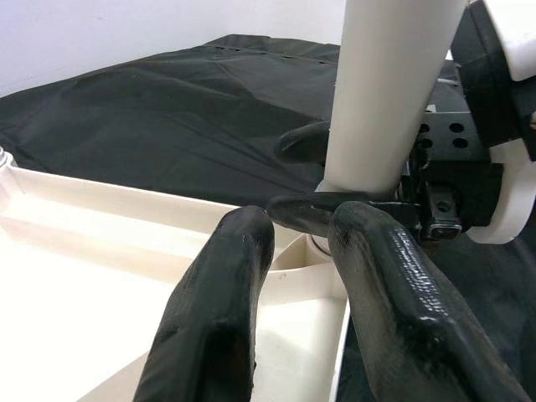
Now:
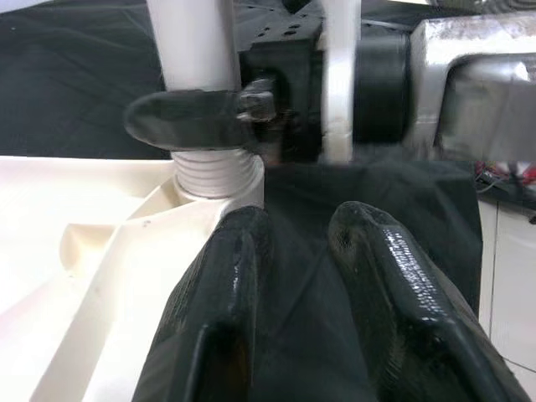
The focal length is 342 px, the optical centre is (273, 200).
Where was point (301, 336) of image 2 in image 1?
hidden
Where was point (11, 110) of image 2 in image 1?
[132, 144]
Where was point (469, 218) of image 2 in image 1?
out of view
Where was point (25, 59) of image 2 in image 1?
[142, 101]
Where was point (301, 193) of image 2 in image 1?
hidden
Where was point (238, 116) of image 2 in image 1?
moved
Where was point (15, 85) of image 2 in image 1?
[135, 123]
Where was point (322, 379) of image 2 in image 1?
out of view
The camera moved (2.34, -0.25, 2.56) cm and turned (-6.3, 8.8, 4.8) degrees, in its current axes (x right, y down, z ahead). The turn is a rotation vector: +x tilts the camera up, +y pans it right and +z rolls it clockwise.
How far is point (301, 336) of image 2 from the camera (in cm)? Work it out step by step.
In image 1: hidden, so can't triangulate
Depth by eye ≈ 15.4 cm
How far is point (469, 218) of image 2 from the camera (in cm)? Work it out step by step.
In image 1: out of view, so can't triangulate
Depth by eye ≈ 21.0 cm
